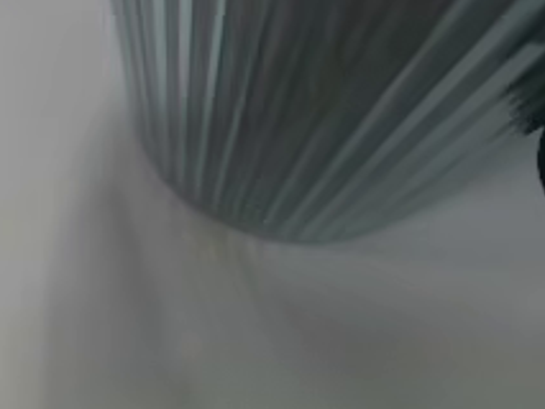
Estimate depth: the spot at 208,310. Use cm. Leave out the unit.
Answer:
16.2
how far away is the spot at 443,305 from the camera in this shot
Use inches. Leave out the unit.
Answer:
6.7
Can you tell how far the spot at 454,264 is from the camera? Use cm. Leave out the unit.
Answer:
17.3
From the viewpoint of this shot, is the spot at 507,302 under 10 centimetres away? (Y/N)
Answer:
N
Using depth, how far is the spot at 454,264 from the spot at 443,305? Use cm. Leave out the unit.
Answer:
0.9
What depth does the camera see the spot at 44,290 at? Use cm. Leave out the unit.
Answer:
15.7
